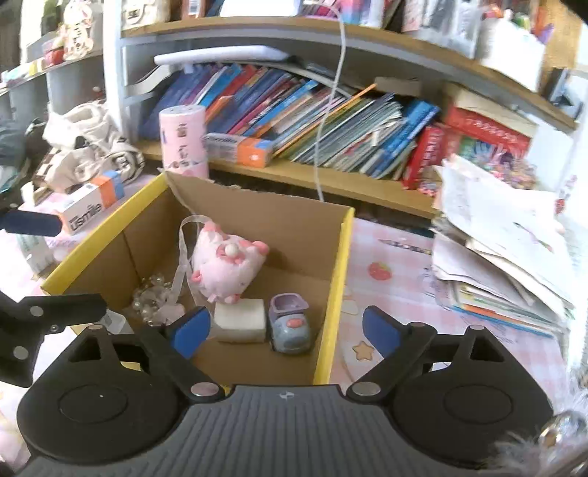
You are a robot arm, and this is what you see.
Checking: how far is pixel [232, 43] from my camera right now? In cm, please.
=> 54.7cm from the camera.
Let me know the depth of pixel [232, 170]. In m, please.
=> I'd estimate 0.524m.
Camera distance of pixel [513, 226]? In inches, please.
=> 12.5in from the camera.
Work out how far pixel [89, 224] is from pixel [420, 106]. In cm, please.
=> About 65.8cm apart.
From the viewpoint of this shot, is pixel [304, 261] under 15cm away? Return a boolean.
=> False
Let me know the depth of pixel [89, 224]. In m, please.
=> Around 0.414m.
